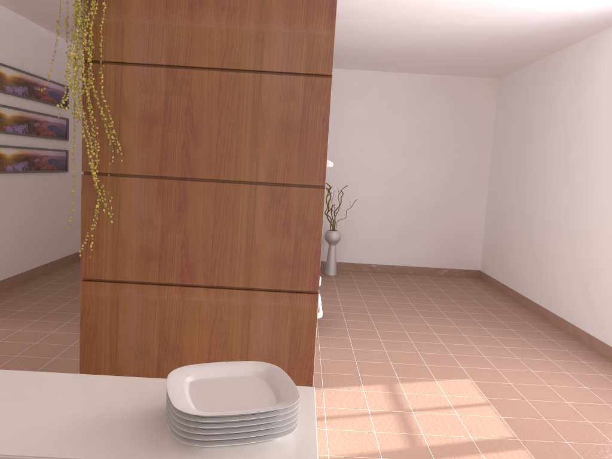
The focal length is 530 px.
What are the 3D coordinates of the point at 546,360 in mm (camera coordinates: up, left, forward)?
(-940, -1723, 3796)

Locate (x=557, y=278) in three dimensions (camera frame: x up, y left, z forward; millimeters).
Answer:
(-437, -2257, 4759)

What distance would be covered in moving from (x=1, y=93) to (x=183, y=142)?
3.58 meters

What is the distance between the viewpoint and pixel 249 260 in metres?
1.99

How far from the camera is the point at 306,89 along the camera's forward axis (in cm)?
192

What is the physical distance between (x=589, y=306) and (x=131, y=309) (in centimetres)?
366

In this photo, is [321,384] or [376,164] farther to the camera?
[376,164]

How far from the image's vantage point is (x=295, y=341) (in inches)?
79.7

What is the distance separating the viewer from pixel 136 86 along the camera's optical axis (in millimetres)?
1914

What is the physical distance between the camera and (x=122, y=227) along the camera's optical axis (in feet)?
6.47

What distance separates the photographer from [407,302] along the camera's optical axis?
17.3ft

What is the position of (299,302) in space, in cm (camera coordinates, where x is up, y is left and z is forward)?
(-28, 2, 201)

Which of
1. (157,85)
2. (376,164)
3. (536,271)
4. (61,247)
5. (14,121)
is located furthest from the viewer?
(376,164)

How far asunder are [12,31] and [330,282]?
3.95 meters

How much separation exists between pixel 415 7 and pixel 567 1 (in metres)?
1.03

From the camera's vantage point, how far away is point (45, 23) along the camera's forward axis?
16.7 feet

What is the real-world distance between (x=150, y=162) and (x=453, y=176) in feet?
17.4

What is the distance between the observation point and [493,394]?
315 centimetres

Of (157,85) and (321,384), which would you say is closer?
(157,85)

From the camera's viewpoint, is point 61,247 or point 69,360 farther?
point 61,247

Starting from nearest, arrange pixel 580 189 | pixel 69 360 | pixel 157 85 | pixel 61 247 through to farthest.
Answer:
1. pixel 157 85
2. pixel 69 360
3. pixel 580 189
4. pixel 61 247

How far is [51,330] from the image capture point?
382cm

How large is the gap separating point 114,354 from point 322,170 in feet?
3.47
